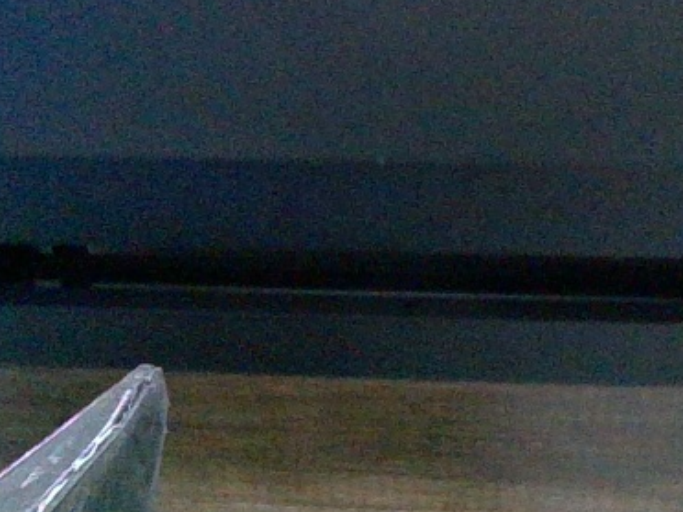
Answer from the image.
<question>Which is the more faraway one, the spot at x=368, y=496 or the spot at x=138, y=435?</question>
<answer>The spot at x=368, y=496</answer>
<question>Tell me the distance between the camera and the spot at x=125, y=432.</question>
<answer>9.0 cm</answer>
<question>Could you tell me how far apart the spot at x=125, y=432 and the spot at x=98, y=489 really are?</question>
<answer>0.8 cm</answer>
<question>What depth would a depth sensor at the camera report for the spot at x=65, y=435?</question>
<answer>8.6 cm</answer>
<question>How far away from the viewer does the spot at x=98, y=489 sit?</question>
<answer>8.5 cm</answer>
